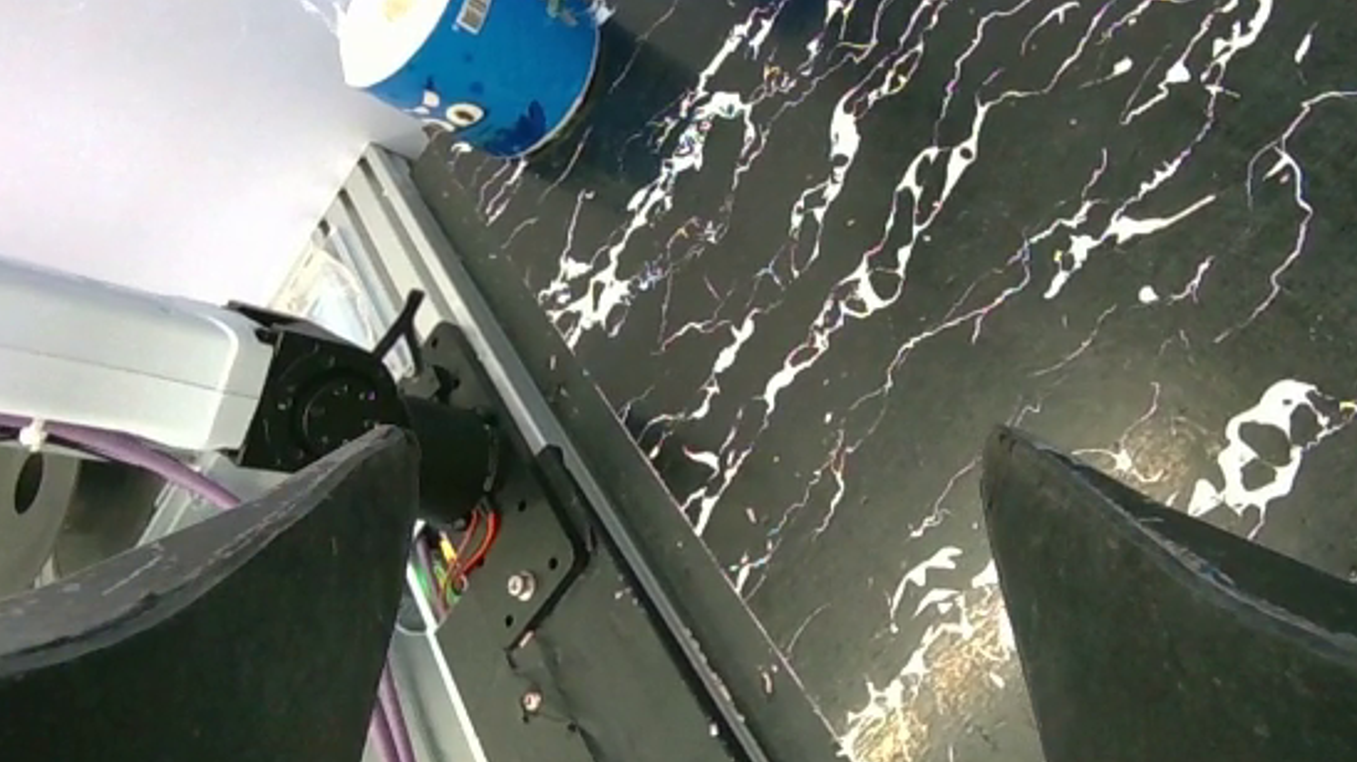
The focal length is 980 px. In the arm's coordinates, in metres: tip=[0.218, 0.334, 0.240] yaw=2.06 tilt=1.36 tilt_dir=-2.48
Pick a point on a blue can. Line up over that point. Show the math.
Blue can: pixel (460, 33)
Where the gripper would land: (1157, 610)
Offset right in the picture ≈ -0.258 m
Offset up in the picture ≈ 0.304 m
Picture right, in the arm's axes = (cos(yaw), sin(yaw)) = (cos(2.06), sin(2.06)) = (-0.470, 0.883)
Picture up, in the arm's axes = (-sin(yaw), cos(yaw)) = (-0.883, -0.470)
Move = offset right × picture right + offset up × picture up = -0.258 × (-0.470, 0.883) + 0.304 × (-0.883, -0.470) = (-0.147, -0.371) m
Goal = tip + move = (0.218, 0.334) + (-0.147, -0.371) = (0.071, -0.037) m
Distance to move = √((-0.147)² + (-0.371)²) = 0.399 m
Lined up to begin with (within 0.02 m)? 0.399 ≥ 0.02, so no
